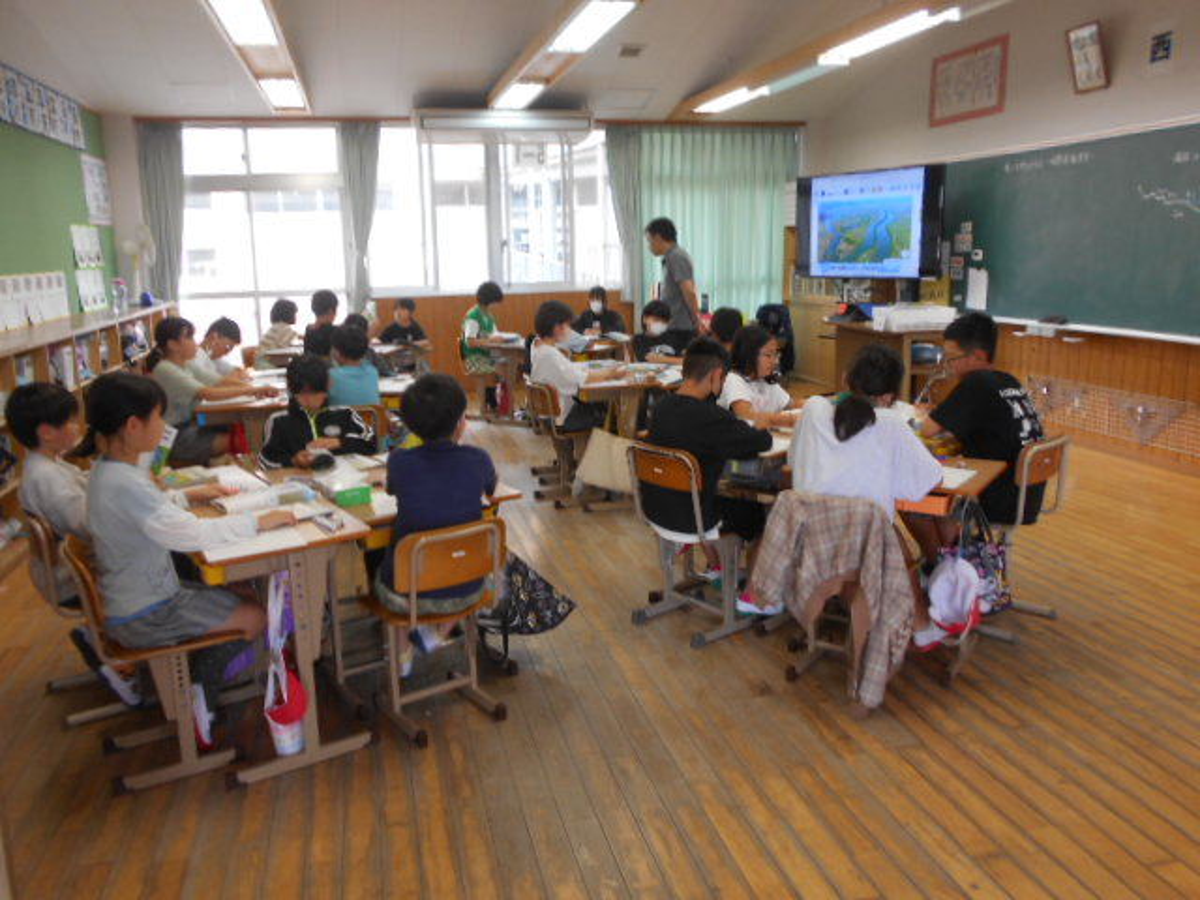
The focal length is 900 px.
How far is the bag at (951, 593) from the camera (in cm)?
293.0
